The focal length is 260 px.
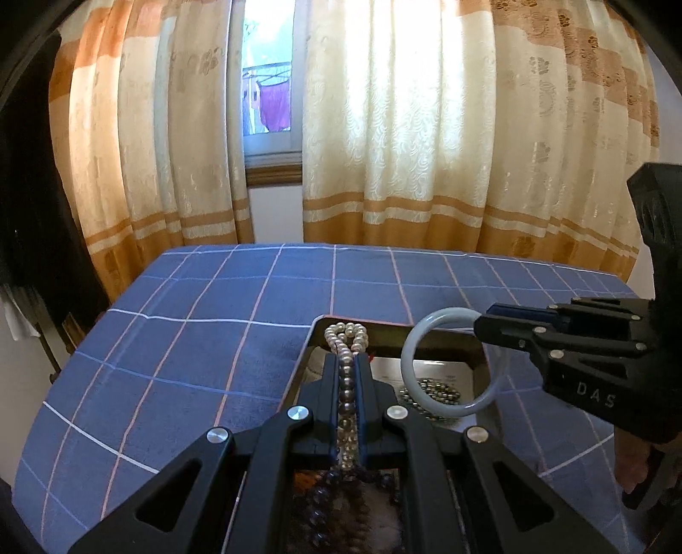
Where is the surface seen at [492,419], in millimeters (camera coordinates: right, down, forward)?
(111, 93, 156)

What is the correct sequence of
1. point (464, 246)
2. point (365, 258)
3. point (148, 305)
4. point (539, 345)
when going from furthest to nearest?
point (464, 246) > point (365, 258) > point (148, 305) > point (539, 345)

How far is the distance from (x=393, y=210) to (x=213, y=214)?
0.502m

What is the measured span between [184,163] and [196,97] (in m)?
0.186

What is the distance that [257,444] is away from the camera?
6.1cm

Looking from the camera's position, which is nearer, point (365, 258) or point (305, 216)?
point (365, 258)

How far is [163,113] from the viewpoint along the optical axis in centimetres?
44.7

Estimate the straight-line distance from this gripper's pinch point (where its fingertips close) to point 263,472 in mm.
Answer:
83

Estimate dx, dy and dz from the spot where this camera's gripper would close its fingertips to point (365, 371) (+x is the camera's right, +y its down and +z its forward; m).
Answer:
(0.009, -0.003, -0.027)

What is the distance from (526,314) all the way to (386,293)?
0.206 m

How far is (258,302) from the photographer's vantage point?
30.6 centimetres

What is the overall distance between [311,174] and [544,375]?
678 millimetres

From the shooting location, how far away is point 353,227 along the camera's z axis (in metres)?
0.777

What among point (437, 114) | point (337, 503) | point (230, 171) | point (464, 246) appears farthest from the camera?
point (464, 246)

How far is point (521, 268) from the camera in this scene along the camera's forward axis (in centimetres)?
41.0

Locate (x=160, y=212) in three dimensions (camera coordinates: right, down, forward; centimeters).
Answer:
(-60.6, -27.1, 68.5)

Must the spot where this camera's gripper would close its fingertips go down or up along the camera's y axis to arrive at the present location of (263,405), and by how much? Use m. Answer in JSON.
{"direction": "down", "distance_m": 0.056}

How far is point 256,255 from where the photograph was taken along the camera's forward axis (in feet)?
1.329

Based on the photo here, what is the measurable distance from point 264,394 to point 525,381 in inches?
10.04

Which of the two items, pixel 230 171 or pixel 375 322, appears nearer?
pixel 375 322

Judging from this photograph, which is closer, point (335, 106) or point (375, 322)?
point (375, 322)

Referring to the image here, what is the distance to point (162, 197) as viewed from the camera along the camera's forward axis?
609mm

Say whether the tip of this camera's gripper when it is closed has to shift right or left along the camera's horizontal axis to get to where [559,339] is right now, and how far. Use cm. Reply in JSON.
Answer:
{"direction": "right", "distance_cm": 10.4}

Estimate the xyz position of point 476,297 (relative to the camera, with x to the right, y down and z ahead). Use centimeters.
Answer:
(18.6, 0.4, 33.4)

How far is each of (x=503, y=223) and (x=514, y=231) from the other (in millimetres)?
59

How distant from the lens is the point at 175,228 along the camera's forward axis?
0.650 metres

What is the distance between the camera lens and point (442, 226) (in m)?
0.791
